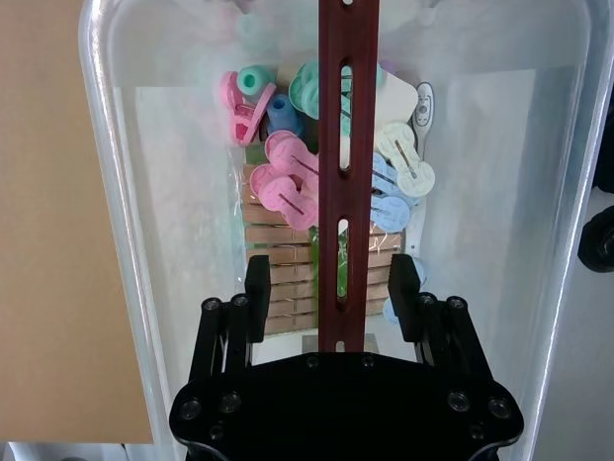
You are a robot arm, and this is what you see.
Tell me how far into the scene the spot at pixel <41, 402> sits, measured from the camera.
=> The distance between the lens and the spot at pixel <41, 402> is 44.8 cm.
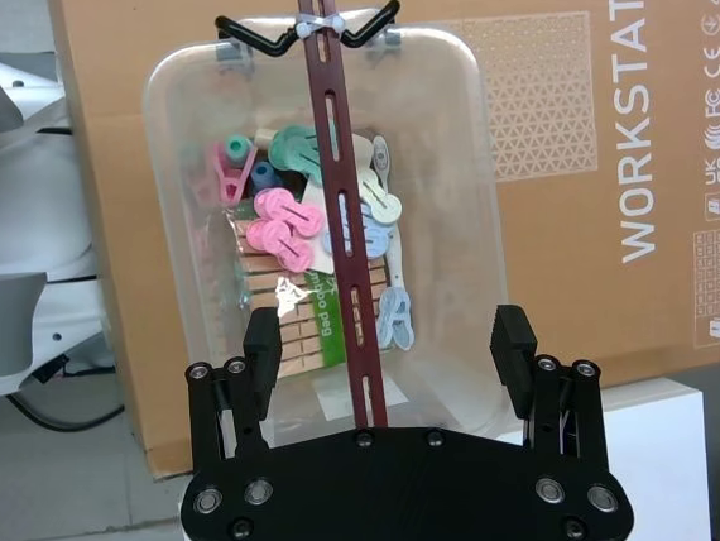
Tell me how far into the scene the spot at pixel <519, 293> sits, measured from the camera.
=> The distance between the lens and the spot at pixel <519, 293> is 48.6 cm.
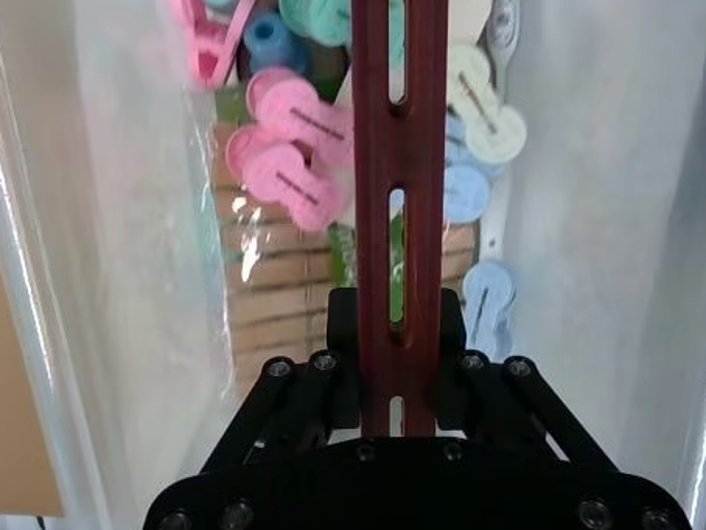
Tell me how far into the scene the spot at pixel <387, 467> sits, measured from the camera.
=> The distance between the lens and the spot at pixel <387, 467> is 12.1 cm.
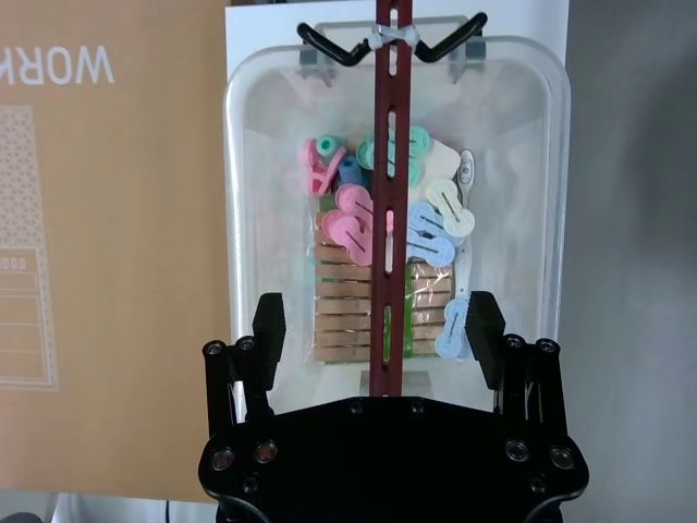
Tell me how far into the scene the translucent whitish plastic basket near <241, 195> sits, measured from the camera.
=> The distance between the lens and the translucent whitish plastic basket near <241, 195> is 26.2 cm.
